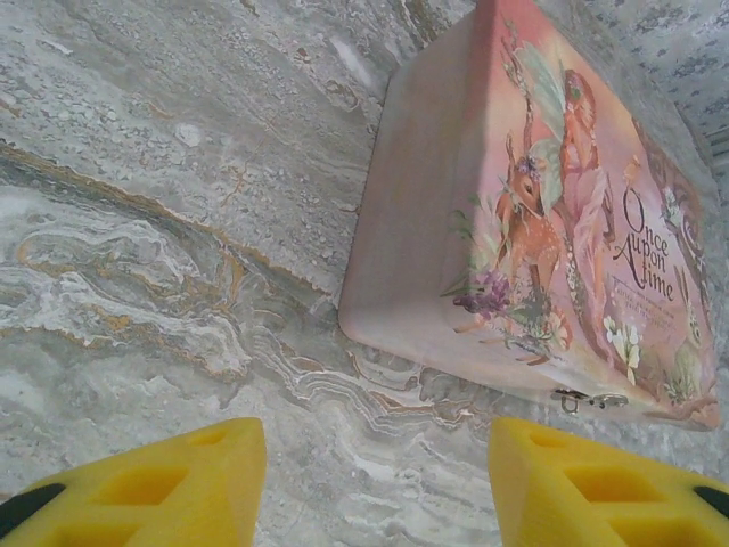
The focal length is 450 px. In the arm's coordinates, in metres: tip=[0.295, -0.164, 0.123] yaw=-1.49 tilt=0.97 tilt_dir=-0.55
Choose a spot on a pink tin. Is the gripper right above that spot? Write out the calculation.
Pink tin: pixel (535, 217)
Going straight down, the gripper lands at: (192, 419)
Gap right in the image ~ 0.102 m
Gap up in the image ~ 0.080 m
Image right, in the arm's axes = (cos(yaw), sin(yaw)) = (cos(-1.49), sin(-1.49)) = (0.081, -0.997)
Image up, in the arm's axes = (-sin(yaw), cos(yaw)) = (0.997, 0.081)
Move = gap right * image right + gap up * image up = 0.102 * (0.081, -0.997) + 0.080 * (0.997, 0.081) = (0.088, -0.095) m
New position = tip + move = (0.295, -0.164) + (0.088, -0.095) = (0.383, -0.259) m
Length of the move = sqrt(0.088**2 + (-0.095)**2) = 0.129 m
Lined up (within 0.02 m)? 0.129 >= 0.02, so no
